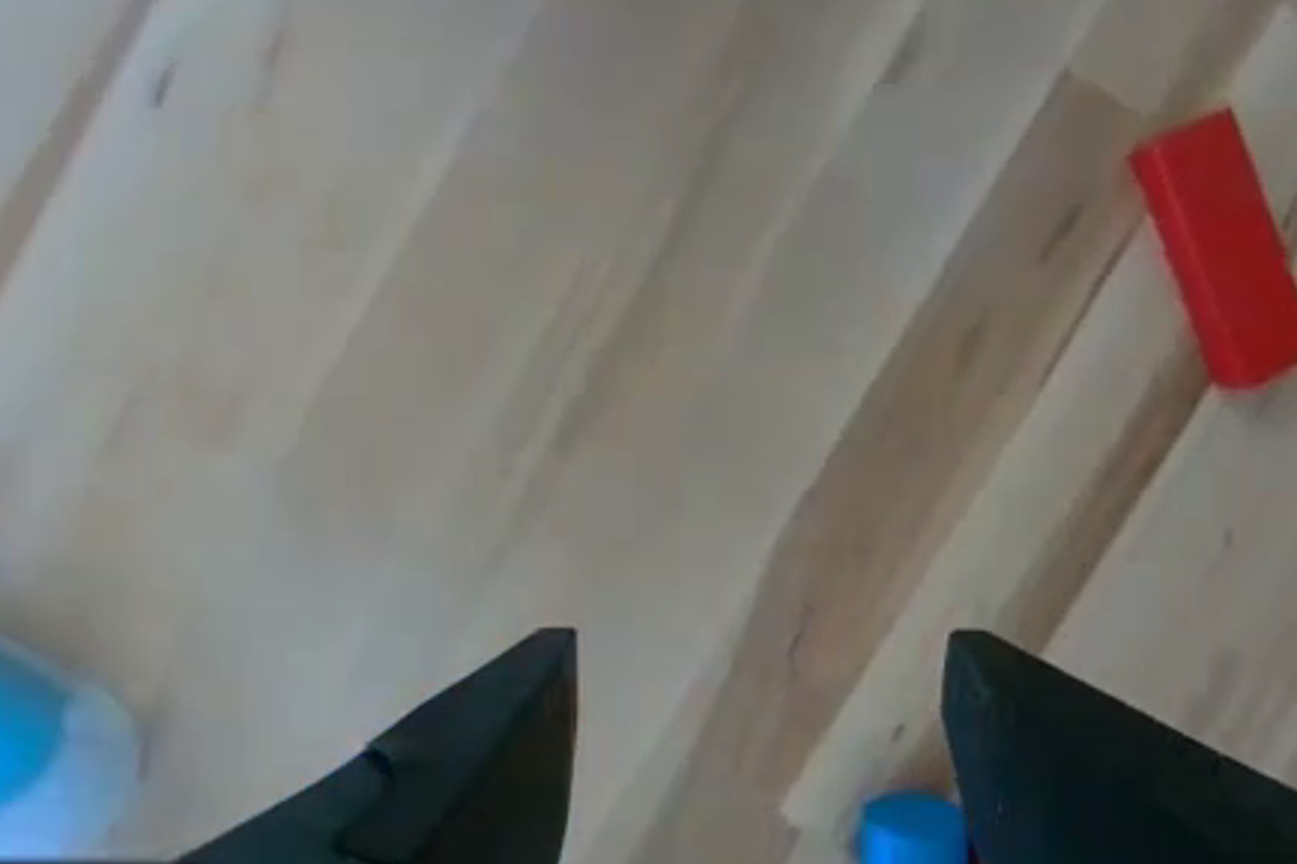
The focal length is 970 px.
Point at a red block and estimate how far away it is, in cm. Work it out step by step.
Pixel: (1196, 171)
Opposite edges: (1179, 130), (1272, 379)
Apparent size = √((1272 − 1179)² + (379 − 130)²) = 266 px
Physical size ≈ 7.4 cm
Distance = focal length × physical size ÷ apparent size = 970 × 7.4 ÷ 266 = 27.0 cm
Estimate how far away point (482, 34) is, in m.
0.264
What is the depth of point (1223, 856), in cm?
6.1
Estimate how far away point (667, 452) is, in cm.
28.0
